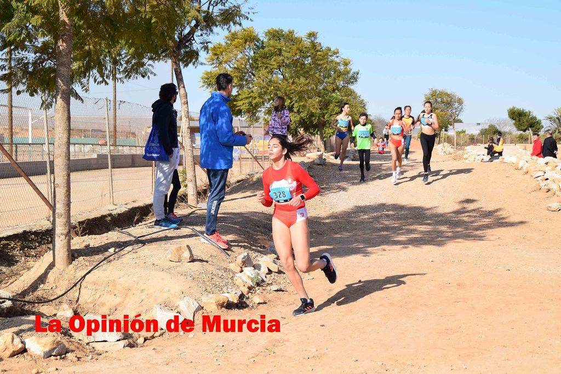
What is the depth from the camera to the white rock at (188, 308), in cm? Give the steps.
Edge pixels: (178, 301), (196, 313)
Physical size across the line of sight: about 20.6 cm
Size in pixels = sqrt((196 - 178)^2 + (313 - 301)^2) = 22 px
Focal length: about 540 px
Distance = focal length * physical size / size in pixels = 540 * 20.6 / 22 = 505.6 cm
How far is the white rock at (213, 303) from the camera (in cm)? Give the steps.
Edge pixels: (200, 301), (228, 300)
Physical size across the line of sight: about 28.3 cm
Size in pixels = sqrt((228 - 200)^2 + (301 - 300)^2) = 28 px
Distance = focal length * physical size / size in pixels = 540 * 28.3 / 28 = 545.8 cm
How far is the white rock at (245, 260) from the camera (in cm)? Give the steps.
Edge pixels: (235, 262), (253, 262)
Physical size across the line of sight: about 21.4 cm
Size in pixels = 253 - 235 = 18 px
Distance = focal length * physical size / size in pixels = 540 * 21.4 / 18 = 642.0 cm
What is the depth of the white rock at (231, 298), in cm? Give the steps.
Edge pixels: (221, 294), (242, 294)
Physical size across the line of sight: about 21.9 cm
Size in pixels = 242 - 221 = 21 px
Distance = focal length * physical size / size in pixels = 540 * 21.9 / 21 = 563.1 cm
